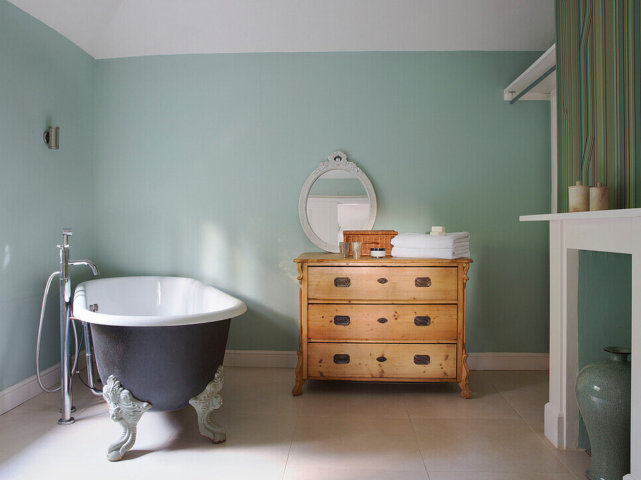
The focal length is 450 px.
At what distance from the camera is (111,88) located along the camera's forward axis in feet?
11.4

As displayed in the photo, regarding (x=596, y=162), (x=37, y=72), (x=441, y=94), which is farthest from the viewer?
(x=441, y=94)

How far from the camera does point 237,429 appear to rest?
2377mm

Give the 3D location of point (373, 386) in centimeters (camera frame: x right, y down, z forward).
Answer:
(36, 99, 308)

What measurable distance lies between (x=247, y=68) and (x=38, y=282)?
6.77ft

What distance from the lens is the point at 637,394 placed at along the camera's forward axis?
1.61 metres

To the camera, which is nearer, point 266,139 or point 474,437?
point 474,437

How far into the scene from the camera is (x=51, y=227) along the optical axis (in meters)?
3.00

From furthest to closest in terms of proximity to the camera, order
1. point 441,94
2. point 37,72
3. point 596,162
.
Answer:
point 441,94 → point 37,72 → point 596,162

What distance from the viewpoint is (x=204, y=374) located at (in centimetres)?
215

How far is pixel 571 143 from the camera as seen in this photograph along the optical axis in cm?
225

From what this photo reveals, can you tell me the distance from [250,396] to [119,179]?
6.35 ft

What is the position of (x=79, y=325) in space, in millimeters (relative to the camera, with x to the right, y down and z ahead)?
(-1742, 618, 3271)

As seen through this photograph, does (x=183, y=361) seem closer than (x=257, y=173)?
Yes

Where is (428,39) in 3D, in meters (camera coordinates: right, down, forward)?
(0.78, -1.45, 3.29)

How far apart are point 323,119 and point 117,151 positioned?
160 cm

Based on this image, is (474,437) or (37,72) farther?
(37,72)

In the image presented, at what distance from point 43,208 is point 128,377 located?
1.51 meters

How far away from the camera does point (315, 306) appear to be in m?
2.87

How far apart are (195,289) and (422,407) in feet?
5.42

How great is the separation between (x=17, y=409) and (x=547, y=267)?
3620mm

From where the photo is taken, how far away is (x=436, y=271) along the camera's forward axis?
2.82m

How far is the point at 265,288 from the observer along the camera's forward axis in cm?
344
